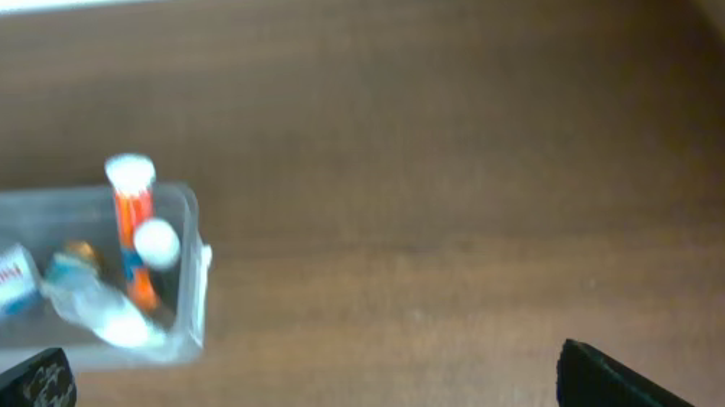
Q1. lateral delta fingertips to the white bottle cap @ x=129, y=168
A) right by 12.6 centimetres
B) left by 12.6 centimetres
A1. B) left by 12.6 centimetres

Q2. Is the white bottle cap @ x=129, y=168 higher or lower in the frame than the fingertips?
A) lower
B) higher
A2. B) higher

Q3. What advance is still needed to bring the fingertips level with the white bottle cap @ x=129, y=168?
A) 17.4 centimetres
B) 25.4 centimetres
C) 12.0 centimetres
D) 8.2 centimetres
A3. B) 25.4 centimetres

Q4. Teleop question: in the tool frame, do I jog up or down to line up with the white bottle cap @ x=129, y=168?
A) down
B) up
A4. A) down

